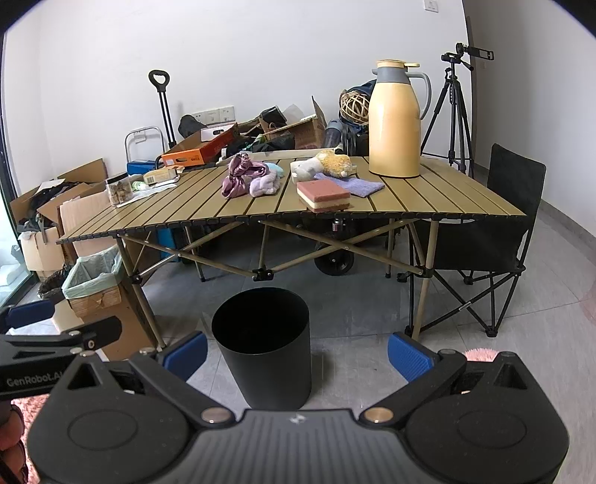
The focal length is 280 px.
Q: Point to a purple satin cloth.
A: (238, 178)
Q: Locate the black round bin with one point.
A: (264, 365)
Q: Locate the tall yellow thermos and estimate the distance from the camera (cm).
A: (393, 123), 58cm
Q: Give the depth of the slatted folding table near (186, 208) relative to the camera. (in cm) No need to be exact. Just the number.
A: 59
